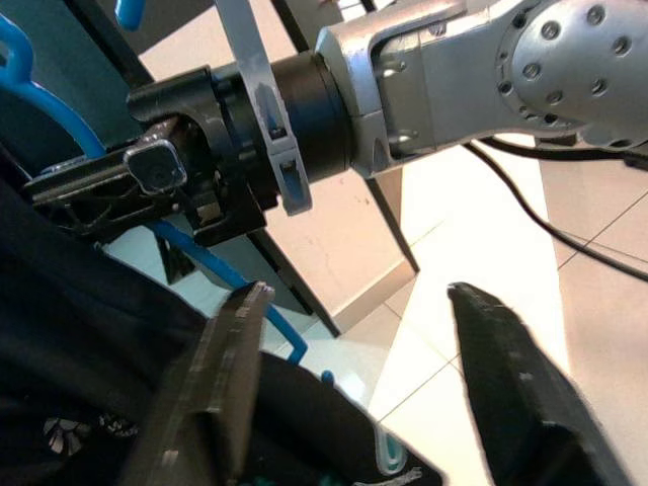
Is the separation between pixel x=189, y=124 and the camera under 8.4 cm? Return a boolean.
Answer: false
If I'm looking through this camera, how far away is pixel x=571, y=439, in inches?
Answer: 2.5 in
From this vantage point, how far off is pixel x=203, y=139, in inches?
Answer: 6.1 in
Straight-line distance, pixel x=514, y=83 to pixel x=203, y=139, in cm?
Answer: 12.0 cm
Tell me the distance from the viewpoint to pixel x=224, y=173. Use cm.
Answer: 15.7 cm
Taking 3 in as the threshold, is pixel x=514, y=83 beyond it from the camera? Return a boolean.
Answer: true
